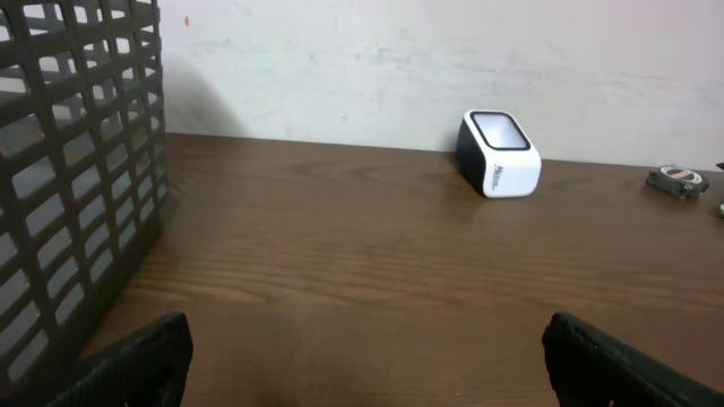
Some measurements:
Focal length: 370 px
**What lateral and vertical jog brings the TCP onto the line toward the basket at column 82, row 94? Round it. Don't use digits.**
Left seventeen centimetres, then up four centimetres.

**Along the approach vector, what's the offset from the TCP to the basket at column 82, row 94? Round it. Don't use digits.**
Fifteen centimetres.

